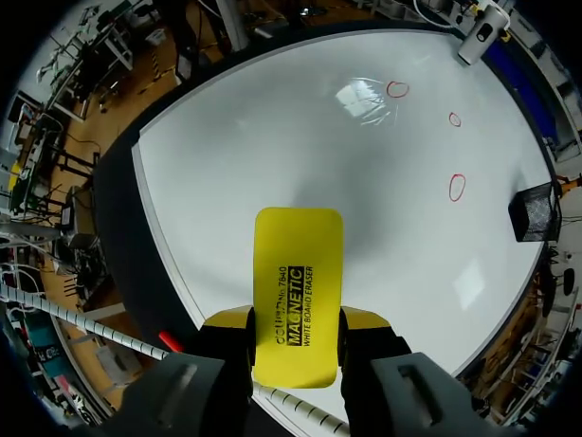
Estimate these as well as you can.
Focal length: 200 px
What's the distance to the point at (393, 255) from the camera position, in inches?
7.4 inches.
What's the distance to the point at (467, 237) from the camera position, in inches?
7.1 inches.
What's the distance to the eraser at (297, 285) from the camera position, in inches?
3.6 inches.
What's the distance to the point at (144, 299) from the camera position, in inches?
8.0 inches.
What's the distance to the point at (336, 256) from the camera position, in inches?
3.7 inches.
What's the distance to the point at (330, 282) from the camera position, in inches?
3.6 inches.
